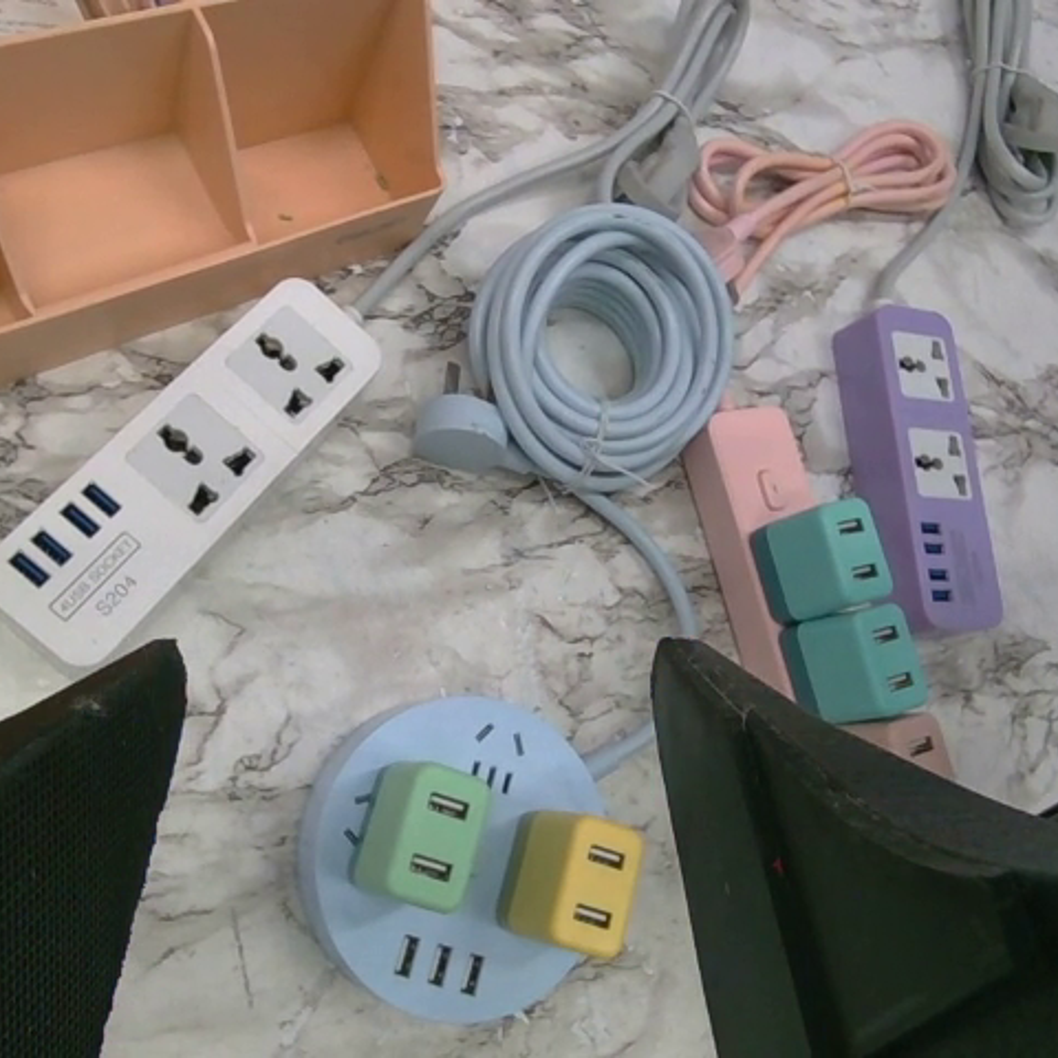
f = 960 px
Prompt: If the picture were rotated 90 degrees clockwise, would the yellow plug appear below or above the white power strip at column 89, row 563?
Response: Below.

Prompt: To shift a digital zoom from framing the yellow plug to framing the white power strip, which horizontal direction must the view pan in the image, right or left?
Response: Left.

